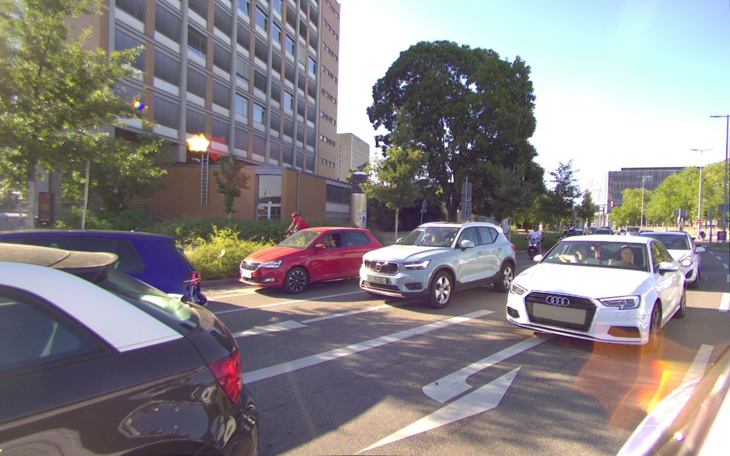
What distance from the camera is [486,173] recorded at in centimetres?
3178

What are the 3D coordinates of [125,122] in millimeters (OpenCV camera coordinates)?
(-6160, -2544, 9914)

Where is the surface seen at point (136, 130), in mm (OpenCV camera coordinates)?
(-17033, -6821, 28706)

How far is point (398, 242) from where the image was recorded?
28.3 ft

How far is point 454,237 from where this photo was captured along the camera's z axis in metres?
7.82

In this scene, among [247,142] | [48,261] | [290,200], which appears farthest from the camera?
[247,142]

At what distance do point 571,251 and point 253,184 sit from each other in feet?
79.4

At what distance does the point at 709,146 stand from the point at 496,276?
2542 inches

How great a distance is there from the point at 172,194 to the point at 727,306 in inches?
1225

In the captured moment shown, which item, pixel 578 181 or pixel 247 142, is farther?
pixel 247 142

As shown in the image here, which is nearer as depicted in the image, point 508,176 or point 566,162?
point 508,176

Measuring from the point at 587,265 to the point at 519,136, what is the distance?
2880cm

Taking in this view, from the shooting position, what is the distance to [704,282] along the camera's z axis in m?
10.5

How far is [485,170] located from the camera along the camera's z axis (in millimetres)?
31776

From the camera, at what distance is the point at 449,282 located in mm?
7287

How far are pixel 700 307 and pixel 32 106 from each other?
13.6 metres

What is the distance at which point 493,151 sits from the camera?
32859 mm

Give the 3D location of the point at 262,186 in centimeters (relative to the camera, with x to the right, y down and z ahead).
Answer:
(-746, -275, 2898)

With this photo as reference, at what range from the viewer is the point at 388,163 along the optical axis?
15.3m

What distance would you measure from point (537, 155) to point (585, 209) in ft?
56.2

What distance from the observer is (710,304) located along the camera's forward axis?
7412mm

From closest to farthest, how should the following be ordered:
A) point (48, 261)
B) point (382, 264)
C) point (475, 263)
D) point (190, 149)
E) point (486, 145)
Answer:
1. point (48, 261)
2. point (382, 264)
3. point (475, 263)
4. point (486, 145)
5. point (190, 149)

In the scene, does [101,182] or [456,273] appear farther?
[101,182]
